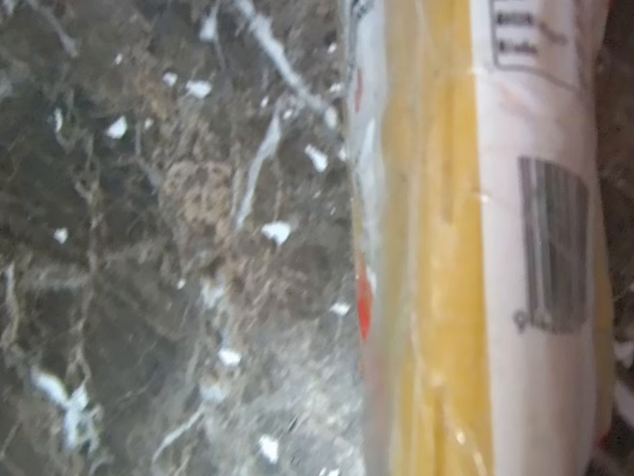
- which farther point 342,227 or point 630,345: point 342,227
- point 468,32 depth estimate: 70 mm
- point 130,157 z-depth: 176 mm
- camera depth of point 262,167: 153 mm
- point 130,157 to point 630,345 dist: 160 mm
